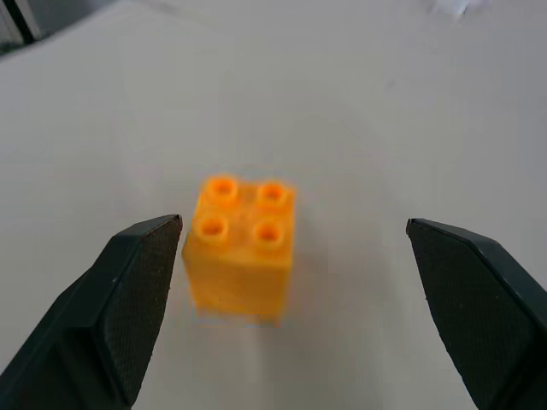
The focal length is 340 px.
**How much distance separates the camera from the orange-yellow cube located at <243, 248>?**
97 mm

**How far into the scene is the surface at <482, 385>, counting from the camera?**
66 mm

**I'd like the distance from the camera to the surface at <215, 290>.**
107 mm

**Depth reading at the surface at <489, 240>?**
74 mm

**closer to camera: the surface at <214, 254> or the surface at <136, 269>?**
the surface at <136, 269>

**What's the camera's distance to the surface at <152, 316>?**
76 mm

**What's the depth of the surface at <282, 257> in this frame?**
96 mm

